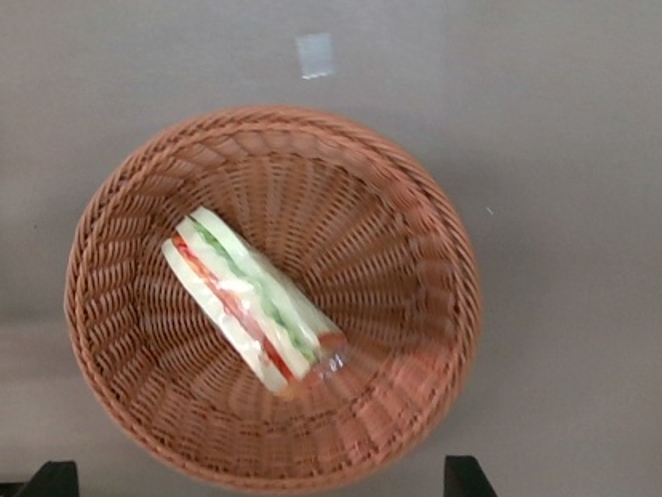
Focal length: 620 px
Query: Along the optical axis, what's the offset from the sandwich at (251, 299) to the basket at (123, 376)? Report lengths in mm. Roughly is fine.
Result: 71 millimeters
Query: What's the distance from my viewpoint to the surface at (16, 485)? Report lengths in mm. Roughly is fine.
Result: 533 millimeters
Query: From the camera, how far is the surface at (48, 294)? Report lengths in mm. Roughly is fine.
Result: 495 millimeters
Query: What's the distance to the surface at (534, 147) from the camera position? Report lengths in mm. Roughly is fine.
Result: 475 millimeters
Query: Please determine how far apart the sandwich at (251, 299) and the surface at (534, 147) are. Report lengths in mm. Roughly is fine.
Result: 244 millimeters
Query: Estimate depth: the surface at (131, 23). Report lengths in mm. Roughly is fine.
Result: 444 millimeters
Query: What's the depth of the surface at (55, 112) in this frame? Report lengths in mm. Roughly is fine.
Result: 459 millimeters
